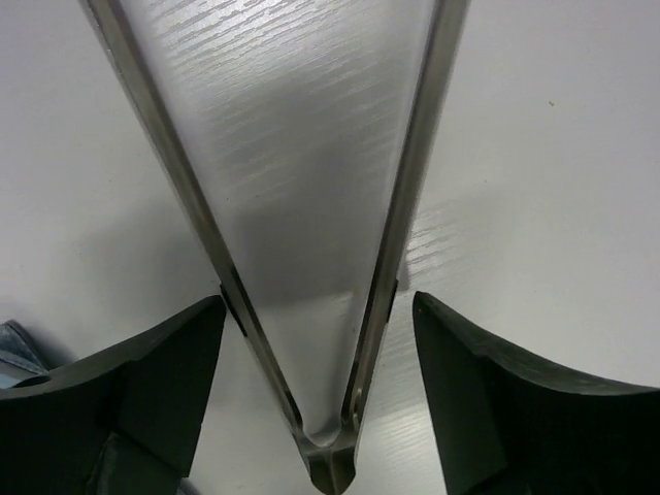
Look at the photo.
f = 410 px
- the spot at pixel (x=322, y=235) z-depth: 14.7 centimetres
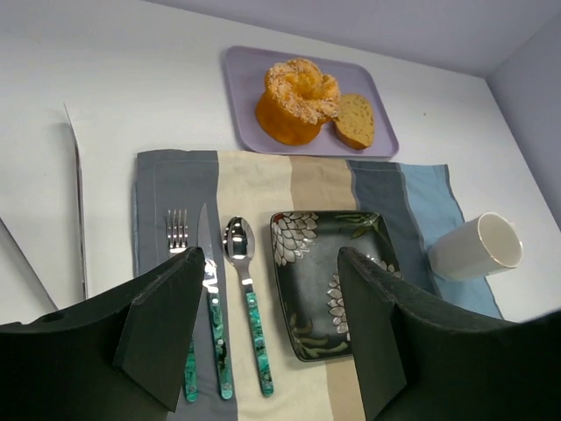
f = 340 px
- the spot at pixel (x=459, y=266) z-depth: 49.6 centimetres
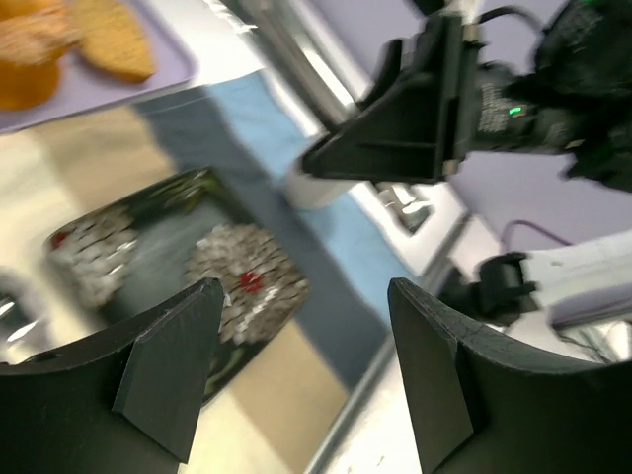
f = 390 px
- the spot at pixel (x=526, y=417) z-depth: 5.4 centimetres
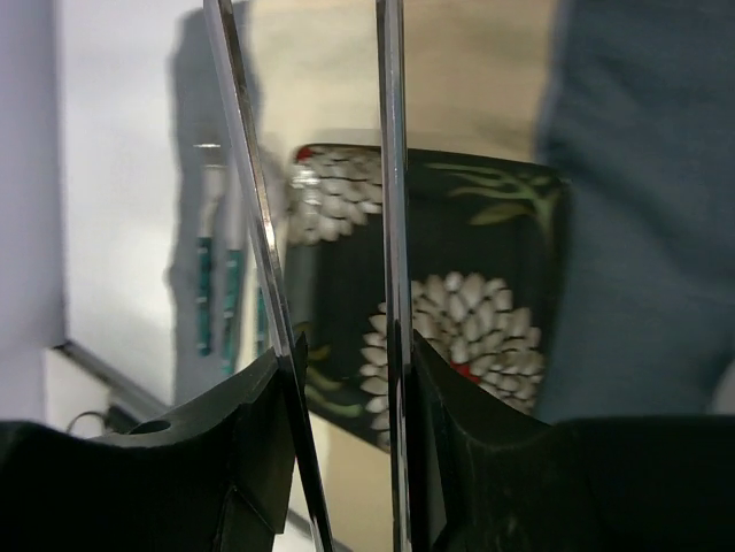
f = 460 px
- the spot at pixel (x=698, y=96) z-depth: 19.8 centimetres
